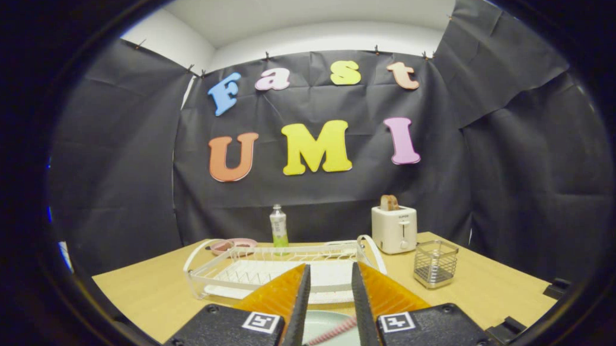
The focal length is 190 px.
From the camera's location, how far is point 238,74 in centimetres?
108.4

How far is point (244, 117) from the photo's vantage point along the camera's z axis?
1026 millimetres

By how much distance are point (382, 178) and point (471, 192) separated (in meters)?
0.568

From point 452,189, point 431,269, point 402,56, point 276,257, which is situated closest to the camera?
point 431,269

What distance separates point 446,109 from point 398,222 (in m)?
0.911

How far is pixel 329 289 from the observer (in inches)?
10.14

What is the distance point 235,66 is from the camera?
43.51 inches

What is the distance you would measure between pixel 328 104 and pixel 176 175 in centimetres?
101.3

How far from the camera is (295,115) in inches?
39.07

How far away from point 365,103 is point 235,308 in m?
1.100

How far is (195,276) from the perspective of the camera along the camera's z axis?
0.937ft

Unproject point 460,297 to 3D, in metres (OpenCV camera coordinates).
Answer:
(0.283, 0.268, 0.192)

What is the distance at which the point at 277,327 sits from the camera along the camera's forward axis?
5.1 centimetres

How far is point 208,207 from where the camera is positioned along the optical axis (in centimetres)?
95.4

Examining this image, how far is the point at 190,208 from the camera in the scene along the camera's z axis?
0.954 m

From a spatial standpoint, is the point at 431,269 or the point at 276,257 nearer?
the point at 431,269

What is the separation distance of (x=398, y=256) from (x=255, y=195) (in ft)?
2.399

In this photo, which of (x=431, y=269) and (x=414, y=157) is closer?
(x=431, y=269)

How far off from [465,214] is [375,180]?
598 millimetres

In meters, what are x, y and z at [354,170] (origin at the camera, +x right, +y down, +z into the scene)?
(0.224, -0.017, 0.917)

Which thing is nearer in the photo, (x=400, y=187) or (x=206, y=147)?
(x=400, y=187)

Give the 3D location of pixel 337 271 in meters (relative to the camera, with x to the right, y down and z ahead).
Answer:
(0.072, 0.306, 0.449)

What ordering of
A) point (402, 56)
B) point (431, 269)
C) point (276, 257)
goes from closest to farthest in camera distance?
point (431, 269)
point (276, 257)
point (402, 56)
